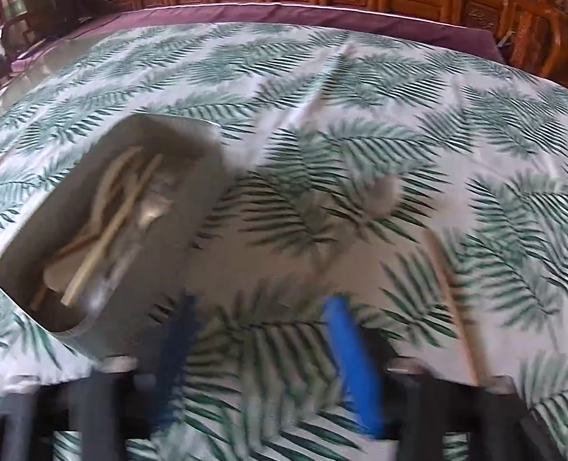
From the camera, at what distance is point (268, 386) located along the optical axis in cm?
19.1

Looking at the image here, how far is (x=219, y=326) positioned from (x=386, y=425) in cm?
16.7

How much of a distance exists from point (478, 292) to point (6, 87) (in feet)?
3.356

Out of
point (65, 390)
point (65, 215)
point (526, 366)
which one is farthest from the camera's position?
point (65, 215)

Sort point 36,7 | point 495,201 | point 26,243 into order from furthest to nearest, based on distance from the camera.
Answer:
point 36,7, point 495,201, point 26,243

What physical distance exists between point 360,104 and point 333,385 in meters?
0.310

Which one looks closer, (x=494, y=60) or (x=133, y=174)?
(x=133, y=174)

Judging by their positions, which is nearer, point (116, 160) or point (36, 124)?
point (116, 160)

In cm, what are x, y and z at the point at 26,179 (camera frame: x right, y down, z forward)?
(-32.7, -6.3, 33.0)

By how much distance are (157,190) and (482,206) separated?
0.293 meters

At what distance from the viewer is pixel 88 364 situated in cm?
19.7

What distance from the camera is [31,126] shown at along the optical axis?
16.14 inches

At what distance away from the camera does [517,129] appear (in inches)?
13.41

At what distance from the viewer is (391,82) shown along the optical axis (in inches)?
15.88

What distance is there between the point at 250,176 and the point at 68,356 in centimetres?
22.0

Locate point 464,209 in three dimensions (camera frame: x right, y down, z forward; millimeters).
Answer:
(162, -18, 267)

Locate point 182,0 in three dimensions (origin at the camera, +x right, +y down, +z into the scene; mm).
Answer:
(-440, -1029, 1183)

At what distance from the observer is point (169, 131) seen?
11.64 inches

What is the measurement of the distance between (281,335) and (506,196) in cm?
25.0

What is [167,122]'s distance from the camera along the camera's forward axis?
0.288 metres

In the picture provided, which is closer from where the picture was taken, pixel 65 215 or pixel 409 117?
pixel 65 215

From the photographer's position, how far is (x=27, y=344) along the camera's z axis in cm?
20.2

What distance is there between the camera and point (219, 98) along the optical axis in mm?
394
